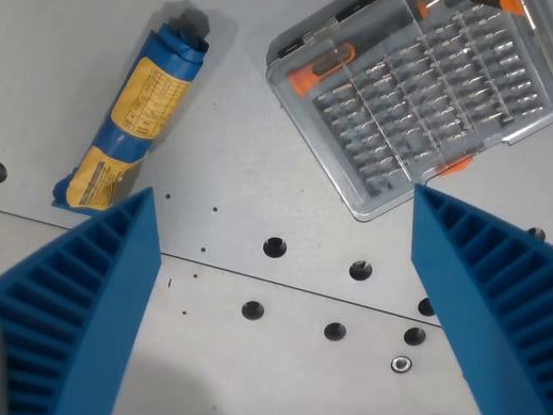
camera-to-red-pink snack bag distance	red-pink snack bag not visible
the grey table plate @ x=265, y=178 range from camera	0.475 m
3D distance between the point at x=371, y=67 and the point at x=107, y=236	0.316 m
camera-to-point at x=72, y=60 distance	0.436 m
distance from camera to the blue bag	0.416 m
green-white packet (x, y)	no green-white packet in view
